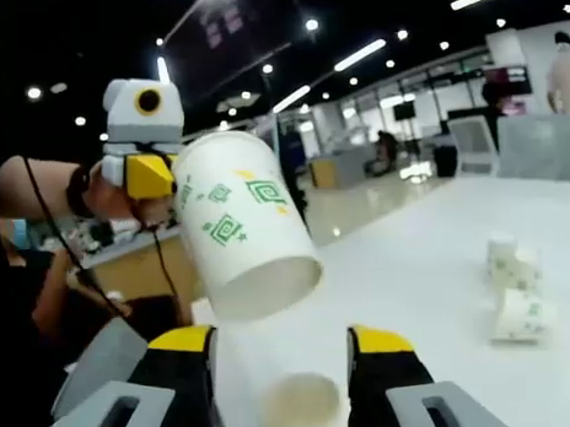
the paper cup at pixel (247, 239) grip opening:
2 inches
